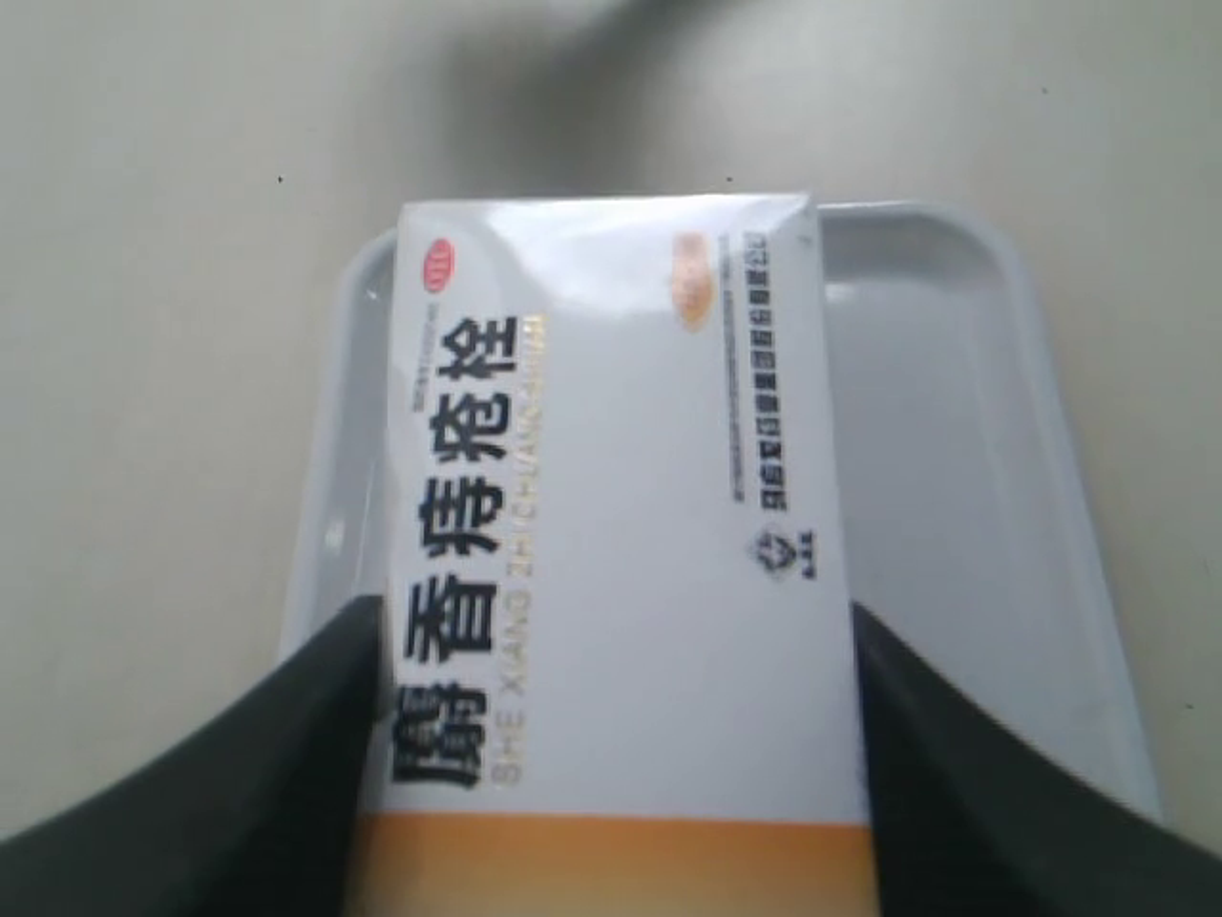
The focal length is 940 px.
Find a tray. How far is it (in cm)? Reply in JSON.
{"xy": [993, 497], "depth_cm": 23.8}
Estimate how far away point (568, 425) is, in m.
0.104
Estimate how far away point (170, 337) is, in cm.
27.5
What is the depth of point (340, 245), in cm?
28.6
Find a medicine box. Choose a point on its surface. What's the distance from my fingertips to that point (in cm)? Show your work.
Where the fingertips would meet: pixel (620, 666), depth ≈ 12.0 cm
Medicine box: pixel (611, 537), depth ≈ 9.9 cm
Ahead = object depth - fingertip depth = 9.9 - 12.0 = -2.1 cm
Right of the fingertips ≈ -0.1 cm
Down from the fingertips ≈ -1.9 cm
Total distance = √(ahead² + right² + down²) = √((-2.1)² + (-0.1)² + (-1.9)²) = 2.8 cm
